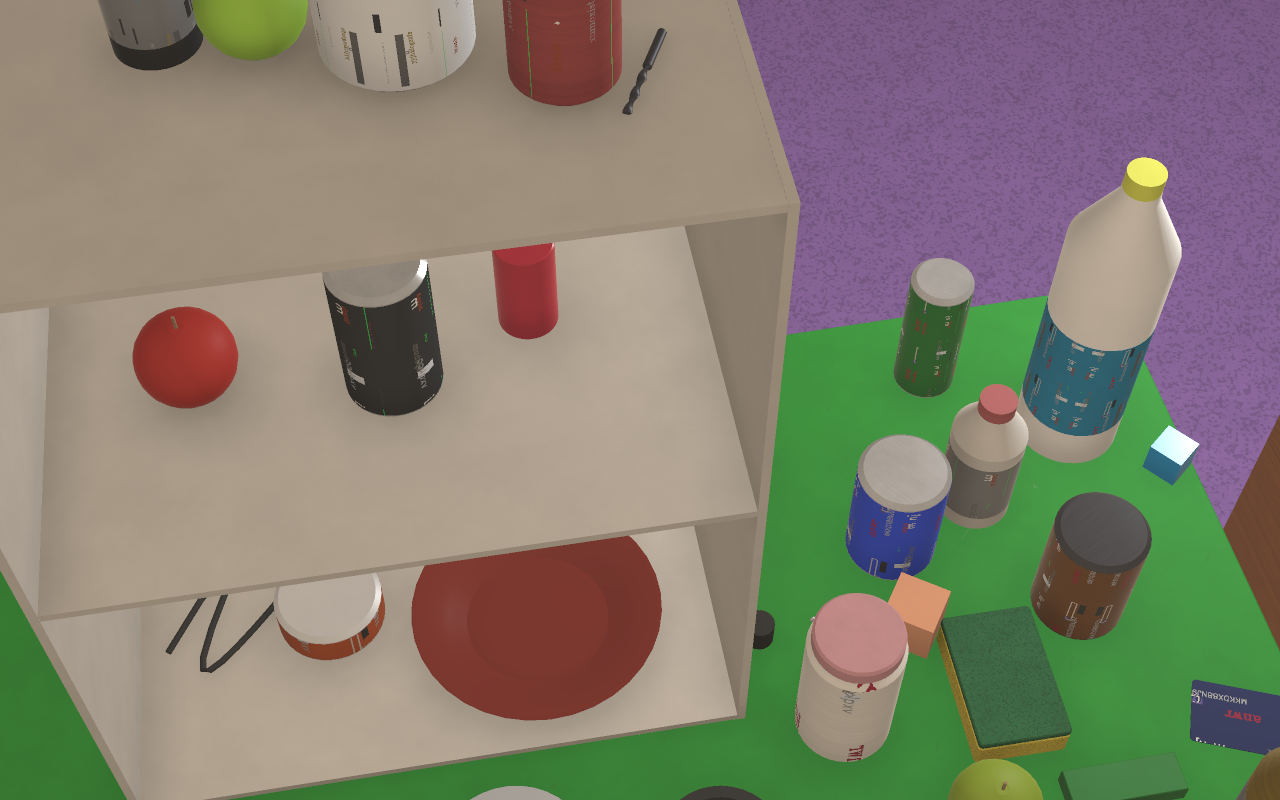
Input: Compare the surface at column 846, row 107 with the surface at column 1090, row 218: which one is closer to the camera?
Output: It looks like the surface at column 1090, row 218 is nearer.
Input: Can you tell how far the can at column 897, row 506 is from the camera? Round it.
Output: Roughly 4ft from the viewpoint.
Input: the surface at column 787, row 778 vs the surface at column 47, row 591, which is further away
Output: The surface at column 787, row 778 is the more distant one.
